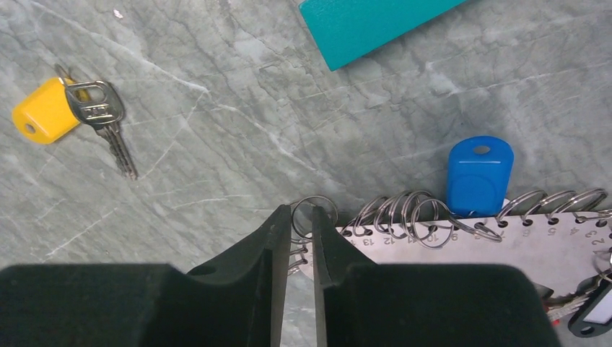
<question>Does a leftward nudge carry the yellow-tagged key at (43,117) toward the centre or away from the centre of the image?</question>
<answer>Away from the centre</answer>
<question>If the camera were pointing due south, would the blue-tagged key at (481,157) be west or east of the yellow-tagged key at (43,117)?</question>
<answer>West</answer>
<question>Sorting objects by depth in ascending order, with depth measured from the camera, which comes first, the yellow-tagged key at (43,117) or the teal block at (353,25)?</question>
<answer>The teal block</answer>
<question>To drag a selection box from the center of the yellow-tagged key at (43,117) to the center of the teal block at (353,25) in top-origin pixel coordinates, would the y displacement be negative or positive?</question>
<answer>Negative</answer>
